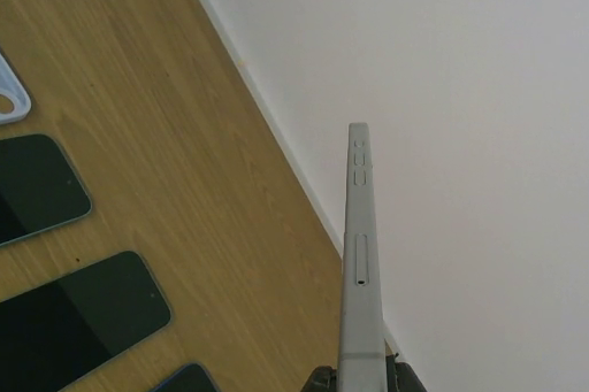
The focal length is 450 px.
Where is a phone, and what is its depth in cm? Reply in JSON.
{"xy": [62, 329], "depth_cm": 31.1}
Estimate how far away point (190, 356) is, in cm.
38.6
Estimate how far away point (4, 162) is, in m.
0.312
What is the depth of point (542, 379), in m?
0.564
